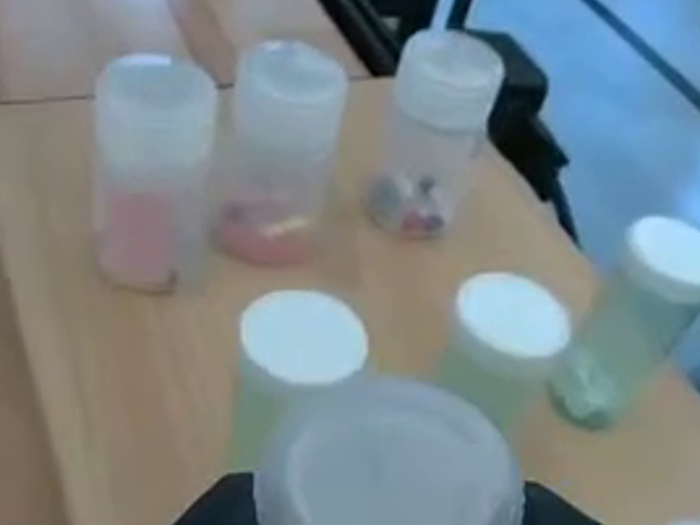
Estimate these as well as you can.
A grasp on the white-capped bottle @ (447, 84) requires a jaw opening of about 3cm.
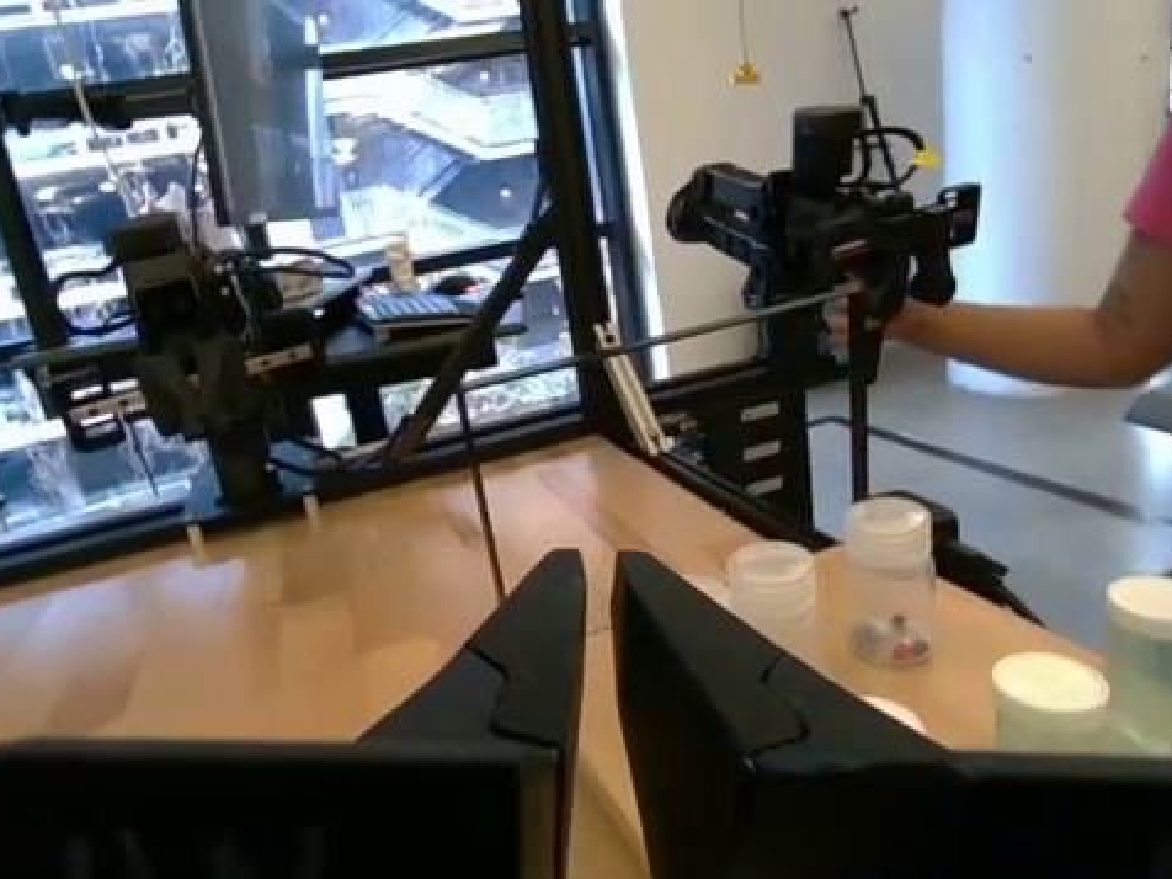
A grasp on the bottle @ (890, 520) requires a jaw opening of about 3cm.
